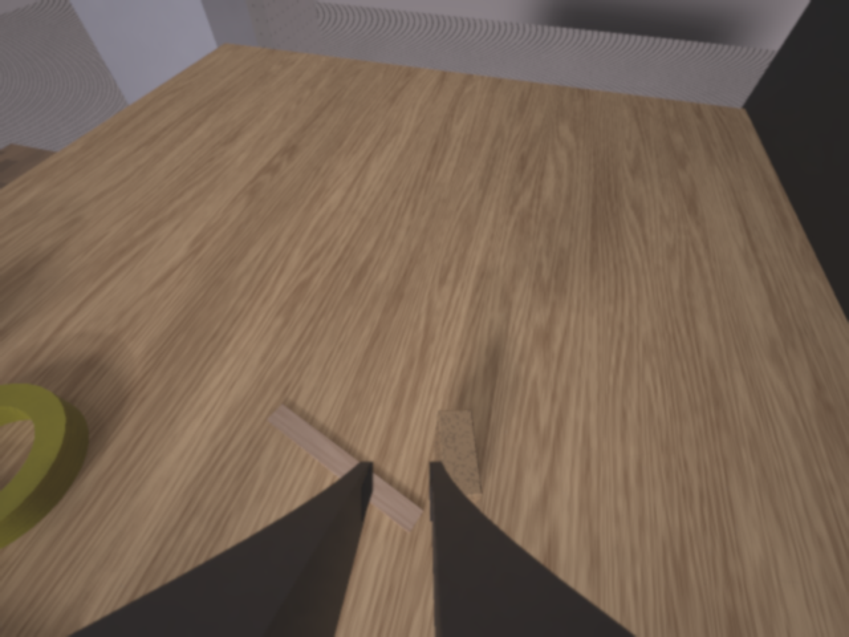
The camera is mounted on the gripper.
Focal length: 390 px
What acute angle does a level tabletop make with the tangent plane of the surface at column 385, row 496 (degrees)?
About 0 deg
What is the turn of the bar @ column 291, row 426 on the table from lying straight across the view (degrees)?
About 35 deg
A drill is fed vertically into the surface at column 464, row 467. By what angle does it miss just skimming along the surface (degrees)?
About 90 deg
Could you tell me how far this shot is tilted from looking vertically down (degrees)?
About 37 deg
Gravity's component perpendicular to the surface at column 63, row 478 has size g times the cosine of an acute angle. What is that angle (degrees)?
About 90 deg
